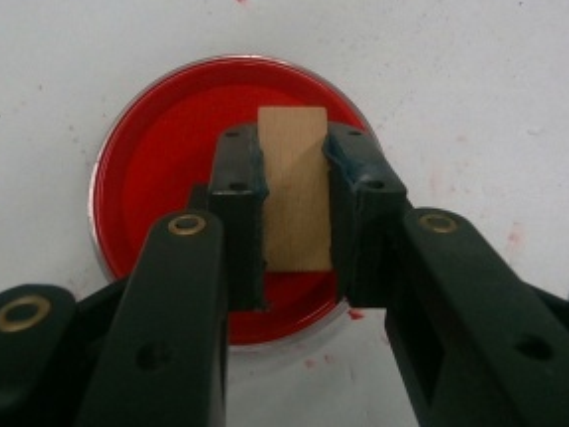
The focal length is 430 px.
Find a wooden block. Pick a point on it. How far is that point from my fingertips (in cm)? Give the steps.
Where the fingertips would meet: pixel (286, 170), depth ~ 10.8 cm
Wooden block: pixel (292, 126), depth ~ 10.2 cm
Ahead = object depth - fingertip depth = 10.2 - 10.8 = -0.6 cm
Right of the fingertips ~ 0.1 cm
Down from the fingertips ~ -1.0 cm
Total distance = sqrt(ahead**2 + right**2 + down**2) = sqrt((-0.6)**2 + 0.1**2 + (-1.0)**2) = 1.2 cm
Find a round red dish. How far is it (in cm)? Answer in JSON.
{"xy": [207, 98], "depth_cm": 12.2}
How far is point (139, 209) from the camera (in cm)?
11.6
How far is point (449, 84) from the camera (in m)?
0.13
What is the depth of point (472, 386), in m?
0.05
